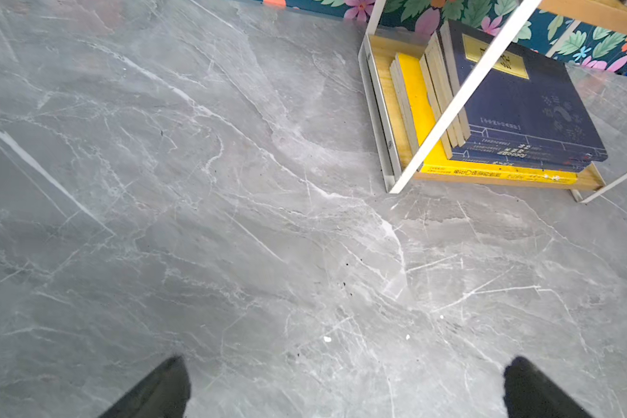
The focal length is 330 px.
gripper move toward the yellow label at x=511, y=64: right by 18.0 cm; up by 4.1 cm; forward by 32.3 cm
